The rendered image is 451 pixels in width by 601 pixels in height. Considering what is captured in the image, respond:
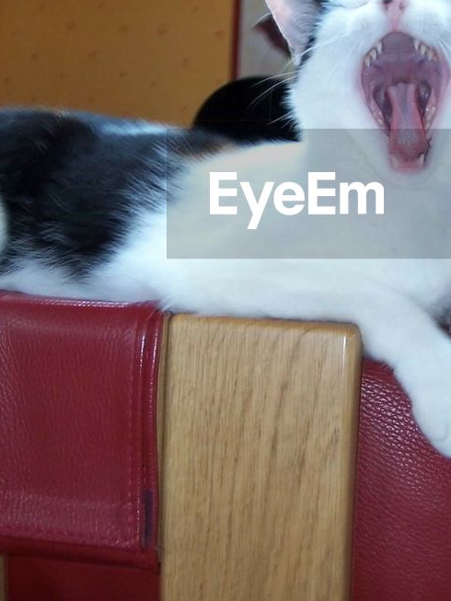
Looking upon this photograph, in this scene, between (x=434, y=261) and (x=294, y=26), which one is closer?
(x=434, y=261)

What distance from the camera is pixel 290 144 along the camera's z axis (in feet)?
3.39

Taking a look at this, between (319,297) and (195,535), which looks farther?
(319,297)

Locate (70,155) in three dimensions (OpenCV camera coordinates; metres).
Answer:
(-0.17, -0.16, 1.02)

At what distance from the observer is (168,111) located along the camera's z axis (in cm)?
369

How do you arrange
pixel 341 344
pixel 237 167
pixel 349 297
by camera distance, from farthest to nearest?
pixel 237 167 > pixel 349 297 > pixel 341 344

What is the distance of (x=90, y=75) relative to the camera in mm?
3864

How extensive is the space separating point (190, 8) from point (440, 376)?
10.9ft

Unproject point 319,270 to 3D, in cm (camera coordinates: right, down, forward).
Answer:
(8, -3, 78)

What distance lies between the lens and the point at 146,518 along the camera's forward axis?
53 centimetres

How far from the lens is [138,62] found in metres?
3.73

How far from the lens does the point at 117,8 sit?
12.4ft

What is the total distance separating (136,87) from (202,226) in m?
2.96

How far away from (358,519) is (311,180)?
0.39 meters

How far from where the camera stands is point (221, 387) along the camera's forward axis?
1.65ft

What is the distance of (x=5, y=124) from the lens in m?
1.02

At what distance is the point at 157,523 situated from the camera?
530mm

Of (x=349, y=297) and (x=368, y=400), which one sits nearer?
(x=368, y=400)

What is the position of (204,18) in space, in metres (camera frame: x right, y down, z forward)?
(-0.09, -1.13, 3.57)

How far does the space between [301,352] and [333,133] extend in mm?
432

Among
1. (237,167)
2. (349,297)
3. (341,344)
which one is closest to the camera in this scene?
(341,344)

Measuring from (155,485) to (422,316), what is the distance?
10.9 inches

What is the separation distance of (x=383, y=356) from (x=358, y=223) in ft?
0.64
